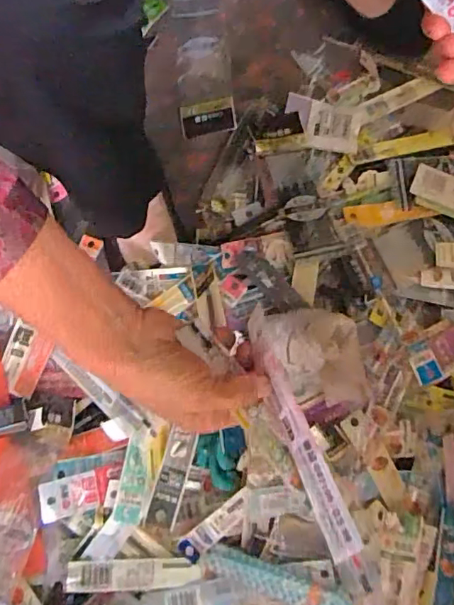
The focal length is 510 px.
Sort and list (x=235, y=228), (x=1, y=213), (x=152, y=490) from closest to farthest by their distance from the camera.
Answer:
(x=1, y=213), (x=152, y=490), (x=235, y=228)

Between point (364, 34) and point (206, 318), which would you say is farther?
point (364, 34)

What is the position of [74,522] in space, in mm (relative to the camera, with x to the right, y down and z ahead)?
(-147, 205, 541)

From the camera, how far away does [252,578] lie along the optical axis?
0.529 metres

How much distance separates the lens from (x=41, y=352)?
557 mm

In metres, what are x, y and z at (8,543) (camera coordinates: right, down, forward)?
(-0.196, 0.211, 0.511)

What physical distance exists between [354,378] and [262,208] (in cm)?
20.1

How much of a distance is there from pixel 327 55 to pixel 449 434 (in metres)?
0.443

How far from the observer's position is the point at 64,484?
0.517 m

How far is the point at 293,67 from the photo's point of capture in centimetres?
59.3

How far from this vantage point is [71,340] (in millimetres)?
329

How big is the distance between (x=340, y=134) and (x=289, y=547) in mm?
429

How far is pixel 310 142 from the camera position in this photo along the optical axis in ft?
1.881

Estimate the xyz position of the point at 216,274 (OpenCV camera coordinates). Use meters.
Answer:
(-0.011, -0.032, 0.533)

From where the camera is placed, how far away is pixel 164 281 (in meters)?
0.527

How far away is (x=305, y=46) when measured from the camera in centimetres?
59.6

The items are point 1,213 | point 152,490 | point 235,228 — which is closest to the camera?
point 1,213

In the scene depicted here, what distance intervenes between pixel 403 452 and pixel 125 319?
0.331m

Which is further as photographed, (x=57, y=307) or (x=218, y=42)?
(x=218, y=42)

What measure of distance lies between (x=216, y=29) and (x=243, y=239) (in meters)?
0.280

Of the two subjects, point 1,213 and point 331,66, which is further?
point 331,66

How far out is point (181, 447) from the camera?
1.621 feet

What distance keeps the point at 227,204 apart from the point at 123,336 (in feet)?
0.892
